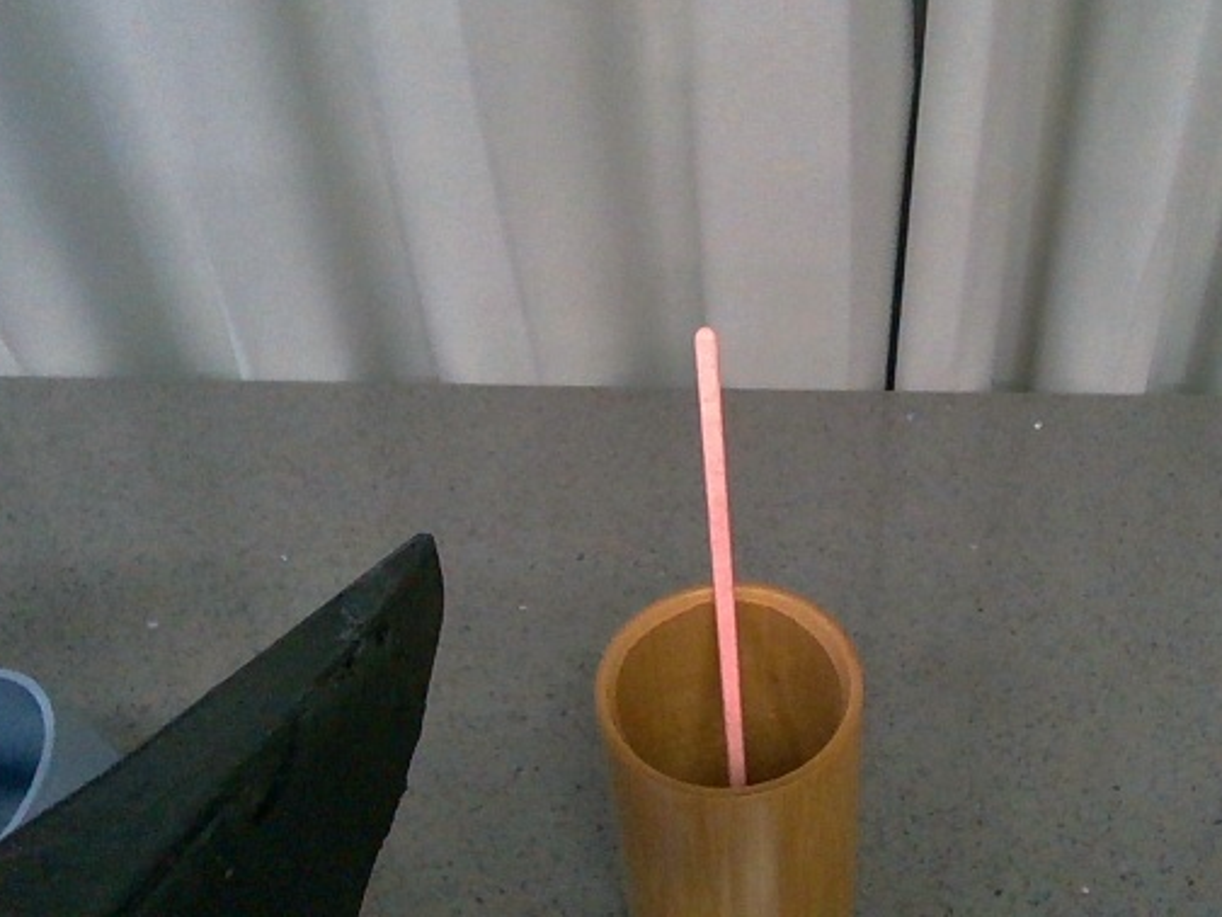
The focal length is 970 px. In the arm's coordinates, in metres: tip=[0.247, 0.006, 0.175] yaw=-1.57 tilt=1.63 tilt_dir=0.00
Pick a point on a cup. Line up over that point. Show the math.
Cup: pixel (769, 845)
Where the gripper would land: below the image
Offset right in the image ≈ -0.006 m
Offset up in the image ≈ 0.093 m
Image right, in the arm's axes = (cos(yaw), sin(yaw)) = (cos(-1.57), sin(-1.57)) = (0.001, -1.000)
Image up, in the arm's axes = (-sin(yaw), cos(yaw)) = (1.000, 0.001)
Move = offset right × image right + offset up × image up = -0.006 × (0.001, -1.000) + 0.093 × (1.000, 0.001) = (0.093, 0.006) m
Goal = tip + move = (0.247, 0.006) + (0.093, 0.006) = (0.340, 0.012) m
Distance to move = √(0.093² + 0.006²) = 0.093 m
Already lined up (within 0.02 m)? 0.093 ≥ 0.02, so no
